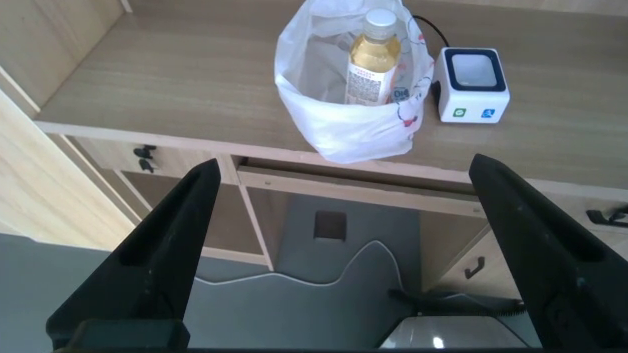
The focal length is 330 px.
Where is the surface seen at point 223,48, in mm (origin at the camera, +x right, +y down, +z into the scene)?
(-174, -245, 639)

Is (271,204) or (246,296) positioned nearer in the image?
(271,204)

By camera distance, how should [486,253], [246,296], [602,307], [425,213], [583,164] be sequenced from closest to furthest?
1. [602,307]
2. [583,164]
3. [486,253]
4. [246,296]
5. [425,213]

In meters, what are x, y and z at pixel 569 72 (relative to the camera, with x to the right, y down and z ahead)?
(0.471, -0.192, 0.617)

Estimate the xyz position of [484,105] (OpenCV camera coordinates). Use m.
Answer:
(0.258, -0.107, 0.506)

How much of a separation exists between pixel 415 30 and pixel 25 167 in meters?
0.793

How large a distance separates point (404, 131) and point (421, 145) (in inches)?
2.44

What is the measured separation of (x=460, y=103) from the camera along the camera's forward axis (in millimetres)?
504

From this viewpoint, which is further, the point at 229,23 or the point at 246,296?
the point at 246,296

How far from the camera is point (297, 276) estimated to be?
3.569ft

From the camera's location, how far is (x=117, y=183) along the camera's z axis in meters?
0.726

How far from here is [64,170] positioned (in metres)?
0.660

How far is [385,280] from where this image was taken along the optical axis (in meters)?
1.076

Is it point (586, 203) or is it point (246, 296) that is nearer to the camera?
point (586, 203)

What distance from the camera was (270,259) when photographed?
101.4cm

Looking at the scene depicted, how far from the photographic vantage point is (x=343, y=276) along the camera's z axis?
1.087 metres

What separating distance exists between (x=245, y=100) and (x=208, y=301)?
74.9cm

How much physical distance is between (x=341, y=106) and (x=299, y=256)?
81.6 cm

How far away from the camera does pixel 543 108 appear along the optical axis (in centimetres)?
56.1

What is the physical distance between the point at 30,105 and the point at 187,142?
0.269 metres

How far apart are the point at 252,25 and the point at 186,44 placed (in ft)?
0.456

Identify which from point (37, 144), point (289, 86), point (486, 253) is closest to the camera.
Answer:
point (289, 86)

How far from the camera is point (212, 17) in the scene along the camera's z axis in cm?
70.2
